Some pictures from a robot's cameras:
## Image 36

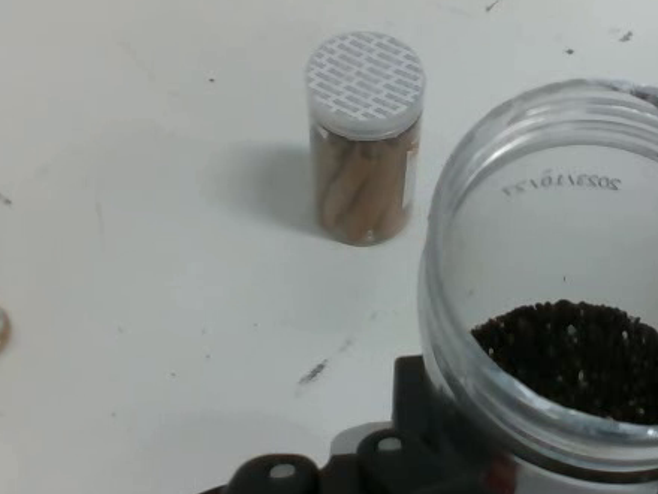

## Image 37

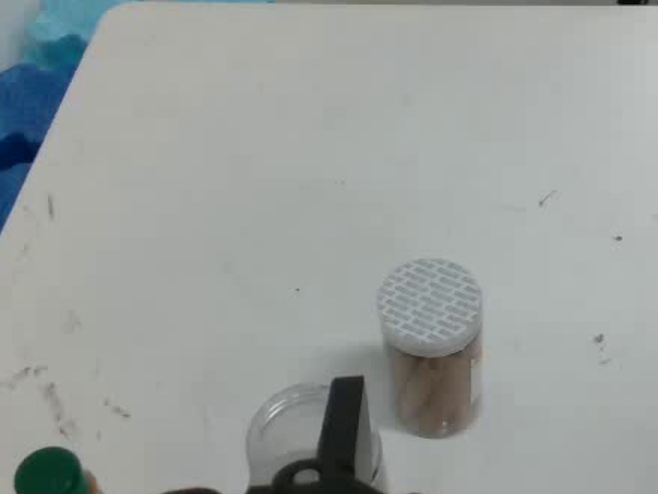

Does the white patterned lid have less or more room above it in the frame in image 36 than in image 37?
less
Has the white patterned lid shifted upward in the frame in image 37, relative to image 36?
no
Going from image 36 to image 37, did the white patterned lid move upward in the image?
no
